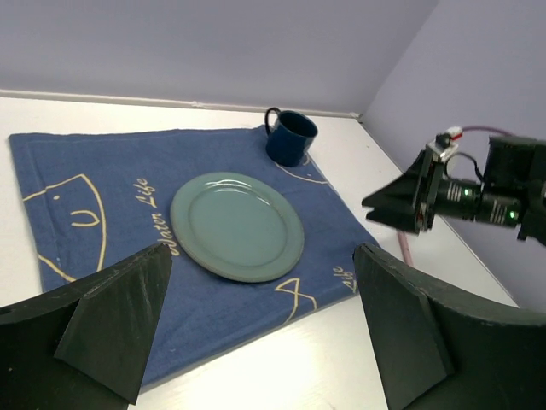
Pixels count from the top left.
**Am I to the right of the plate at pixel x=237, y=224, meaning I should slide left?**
Yes.

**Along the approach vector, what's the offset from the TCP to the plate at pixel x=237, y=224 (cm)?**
24.2

